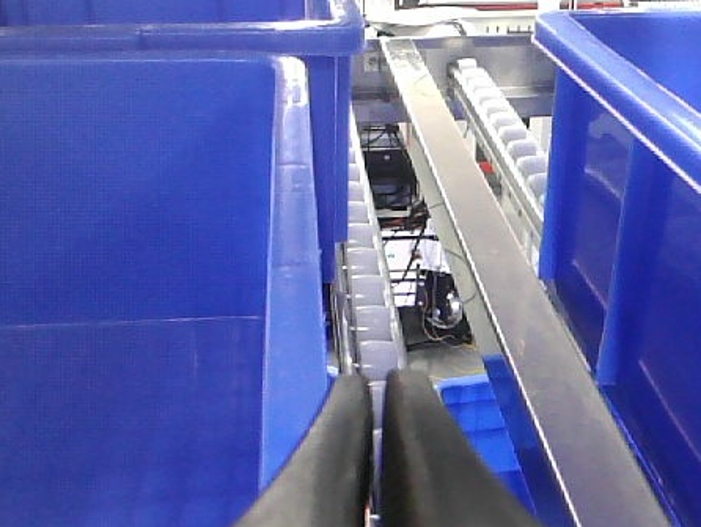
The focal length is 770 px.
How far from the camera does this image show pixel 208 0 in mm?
834

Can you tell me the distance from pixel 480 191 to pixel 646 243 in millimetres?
220

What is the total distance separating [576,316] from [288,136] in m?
0.23

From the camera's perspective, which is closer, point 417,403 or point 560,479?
point 417,403

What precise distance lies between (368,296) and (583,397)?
0.19 m

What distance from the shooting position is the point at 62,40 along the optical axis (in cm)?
38.5

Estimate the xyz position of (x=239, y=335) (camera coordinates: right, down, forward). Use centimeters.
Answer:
(-6.4, 4.2, 45.1)

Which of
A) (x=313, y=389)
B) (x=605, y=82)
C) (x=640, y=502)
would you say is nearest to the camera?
(x=313, y=389)

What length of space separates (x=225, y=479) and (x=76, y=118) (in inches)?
7.61

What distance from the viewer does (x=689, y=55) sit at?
43.5 cm

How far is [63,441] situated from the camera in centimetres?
38.8

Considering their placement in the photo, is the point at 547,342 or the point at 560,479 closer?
the point at 560,479

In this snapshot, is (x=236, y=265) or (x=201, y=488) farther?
(x=236, y=265)

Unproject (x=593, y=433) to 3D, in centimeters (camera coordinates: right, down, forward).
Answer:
(10.3, 7.2, 33.0)

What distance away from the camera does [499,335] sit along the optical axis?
1.313 ft

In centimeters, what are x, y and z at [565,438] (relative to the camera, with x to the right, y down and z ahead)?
(9.1, 7.4, 32.9)

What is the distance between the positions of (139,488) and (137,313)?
12.7 centimetres

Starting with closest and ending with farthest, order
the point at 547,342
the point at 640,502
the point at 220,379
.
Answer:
the point at 640,502
the point at 547,342
the point at 220,379

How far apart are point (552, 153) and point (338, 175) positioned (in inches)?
5.41

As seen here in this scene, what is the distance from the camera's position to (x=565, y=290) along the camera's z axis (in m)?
0.47

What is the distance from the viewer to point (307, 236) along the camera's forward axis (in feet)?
0.80

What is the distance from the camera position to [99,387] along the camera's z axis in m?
0.42

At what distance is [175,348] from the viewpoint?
44.4cm
